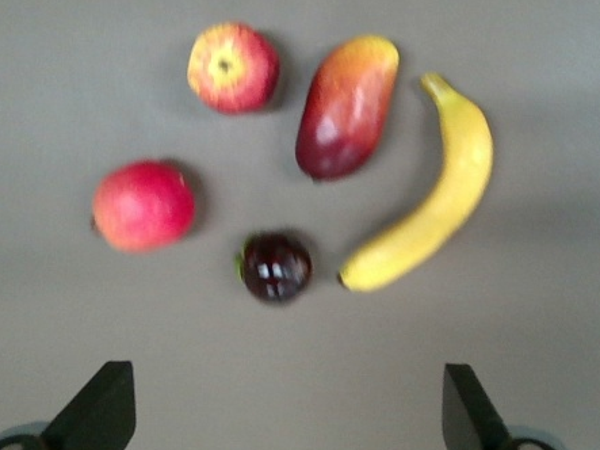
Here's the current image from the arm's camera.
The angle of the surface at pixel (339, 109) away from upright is 86 deg.
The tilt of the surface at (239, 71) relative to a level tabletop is 7 deg.
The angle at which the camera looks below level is 76 deg.
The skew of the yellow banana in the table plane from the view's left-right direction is 68 deg.
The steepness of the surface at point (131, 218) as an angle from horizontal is 14 deg.
